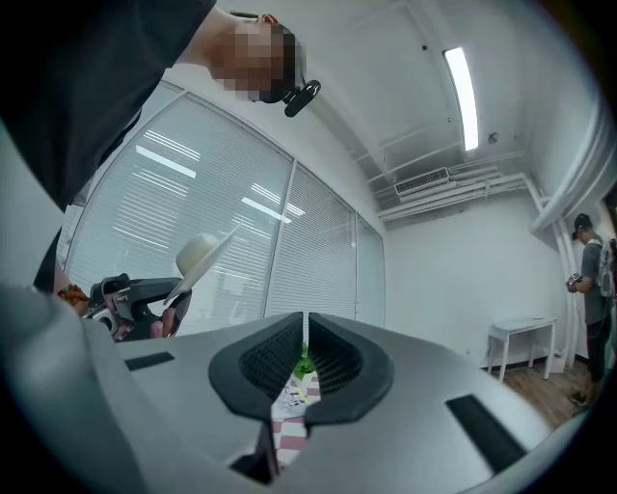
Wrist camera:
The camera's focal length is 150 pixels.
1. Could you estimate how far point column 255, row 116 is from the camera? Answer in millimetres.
972 mm
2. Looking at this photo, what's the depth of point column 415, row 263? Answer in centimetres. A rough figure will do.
219 cm
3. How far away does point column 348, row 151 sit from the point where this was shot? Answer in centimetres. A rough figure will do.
221 cm
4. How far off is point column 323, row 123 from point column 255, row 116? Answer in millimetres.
1280 mm
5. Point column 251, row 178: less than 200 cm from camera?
yes
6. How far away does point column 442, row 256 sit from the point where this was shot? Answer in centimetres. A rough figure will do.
190 cm
